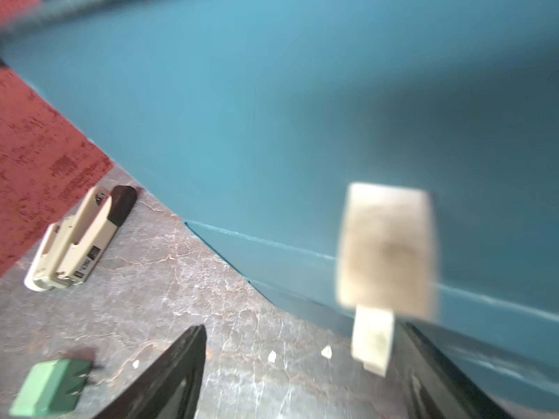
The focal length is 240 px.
What's the approach-axis offset to the stapler @ (76, 239) from the fingertips? Tell me briefly. -> About 21.2 cm.
Please say if the stapler @ (76, 239) is on the left or right of the tool. Answer in a sentence. -> I'm going with left.
